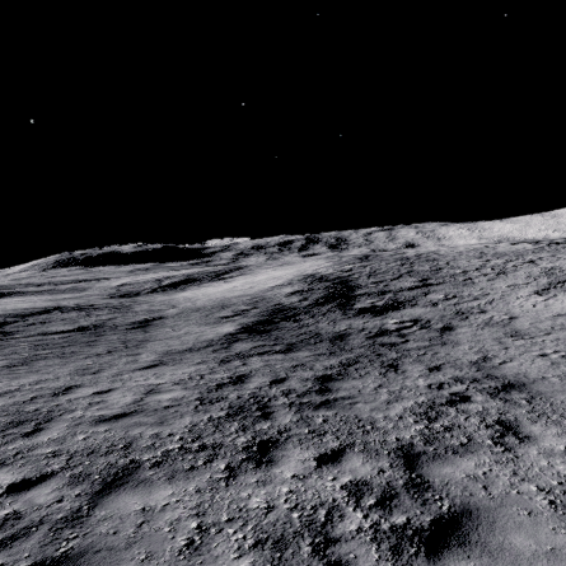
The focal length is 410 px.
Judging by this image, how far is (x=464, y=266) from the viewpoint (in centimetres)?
3099

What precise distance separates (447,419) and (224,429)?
399 cm

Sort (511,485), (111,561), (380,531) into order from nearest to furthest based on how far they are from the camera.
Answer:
(111,561), (380,531), (511,485)

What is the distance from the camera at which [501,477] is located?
5463mm

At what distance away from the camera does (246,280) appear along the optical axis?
1434 inches

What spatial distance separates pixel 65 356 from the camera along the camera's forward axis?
12.9 meters

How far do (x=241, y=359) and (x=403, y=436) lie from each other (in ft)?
21.7

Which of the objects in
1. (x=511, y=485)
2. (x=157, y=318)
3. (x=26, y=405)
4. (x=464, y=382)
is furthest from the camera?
(x=157, y=318)

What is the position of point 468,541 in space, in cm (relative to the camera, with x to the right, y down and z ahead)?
(185, 260, 420)

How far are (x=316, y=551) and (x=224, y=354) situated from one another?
372 inches

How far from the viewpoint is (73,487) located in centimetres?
510

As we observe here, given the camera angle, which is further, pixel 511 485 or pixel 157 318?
pixel 157 318

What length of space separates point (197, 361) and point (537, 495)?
9144 mm

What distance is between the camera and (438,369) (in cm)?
1080

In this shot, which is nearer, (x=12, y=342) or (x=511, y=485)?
(x=511, y=485)

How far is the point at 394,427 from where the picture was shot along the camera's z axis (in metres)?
7.12

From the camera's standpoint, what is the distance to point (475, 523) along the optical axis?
14.7 ft

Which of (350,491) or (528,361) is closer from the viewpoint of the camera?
(350,491)

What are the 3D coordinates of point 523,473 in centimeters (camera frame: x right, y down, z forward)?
(314, 252, 555)

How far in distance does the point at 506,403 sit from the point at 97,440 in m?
7.60

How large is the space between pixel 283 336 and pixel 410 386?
22.0 feet

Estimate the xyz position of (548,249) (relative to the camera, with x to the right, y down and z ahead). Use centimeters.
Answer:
(2323, -283, 3717)

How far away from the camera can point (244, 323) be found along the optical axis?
18199 millimetres
